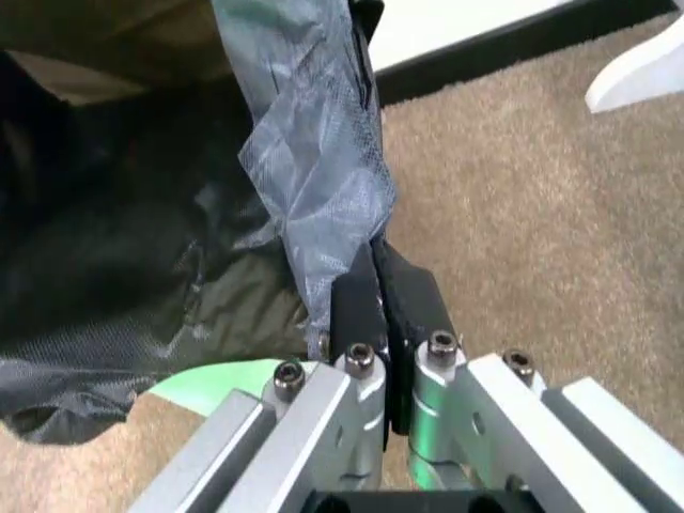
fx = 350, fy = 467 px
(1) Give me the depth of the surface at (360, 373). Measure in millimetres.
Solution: 86 millimetres.
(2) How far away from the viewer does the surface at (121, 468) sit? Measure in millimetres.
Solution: 430 millimetres.
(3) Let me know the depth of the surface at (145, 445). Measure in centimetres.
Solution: 43.5 centimetres.
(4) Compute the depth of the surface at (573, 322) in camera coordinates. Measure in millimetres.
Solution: 358 millimetres.
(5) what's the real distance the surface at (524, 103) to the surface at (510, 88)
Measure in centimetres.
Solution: 3.1 centimetres.
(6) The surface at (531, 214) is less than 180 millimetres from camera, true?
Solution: No.
